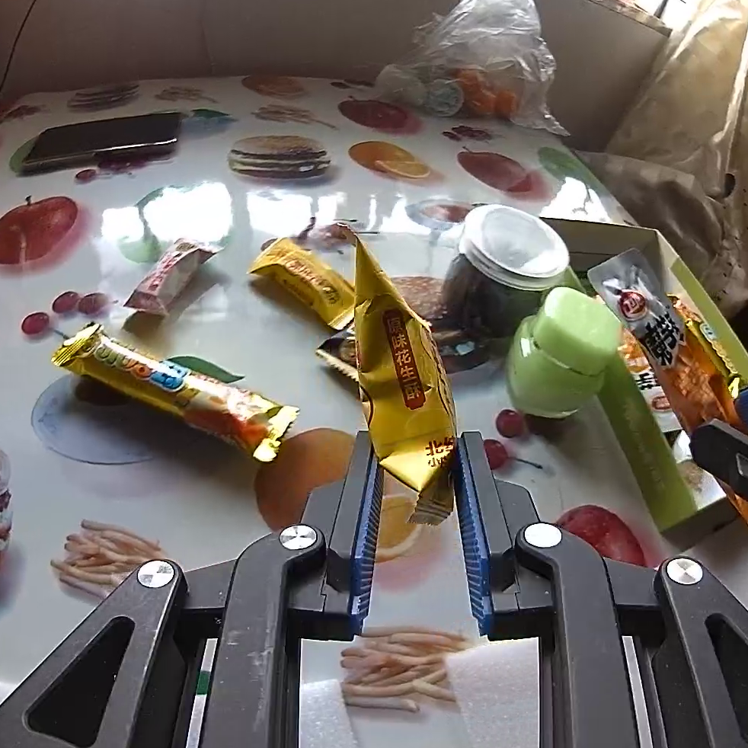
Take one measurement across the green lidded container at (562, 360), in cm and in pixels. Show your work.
True span ~ 5.7 cm
Edge pixels: (515, 333), (605, 380)
Apparent span = sqrt((605 - 515)**2 + (380 - 333)**2) = 102 px
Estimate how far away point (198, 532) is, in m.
0.181
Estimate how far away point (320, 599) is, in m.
0.066
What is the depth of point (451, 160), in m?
0.459
